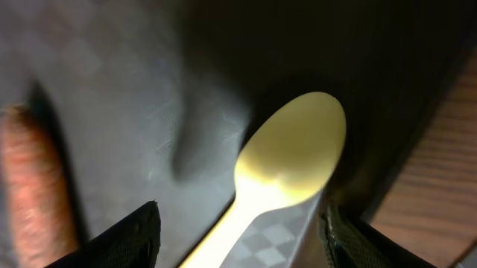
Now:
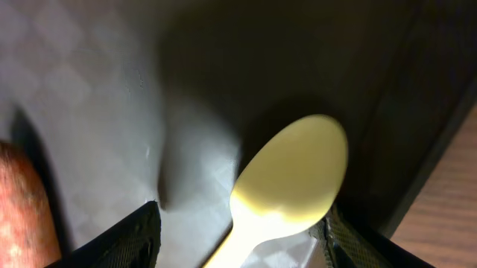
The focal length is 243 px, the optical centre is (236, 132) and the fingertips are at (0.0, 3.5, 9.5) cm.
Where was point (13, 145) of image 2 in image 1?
[32, 114]
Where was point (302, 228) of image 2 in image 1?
[300, 199]
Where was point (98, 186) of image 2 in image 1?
[109, 156]
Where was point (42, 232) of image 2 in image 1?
[55, 198]
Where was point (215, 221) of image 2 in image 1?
[217, 194]
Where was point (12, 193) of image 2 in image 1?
[30, 159]
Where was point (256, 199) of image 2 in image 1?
[259, 169]
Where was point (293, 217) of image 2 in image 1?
[292, 189]
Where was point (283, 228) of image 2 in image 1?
[282, 199]
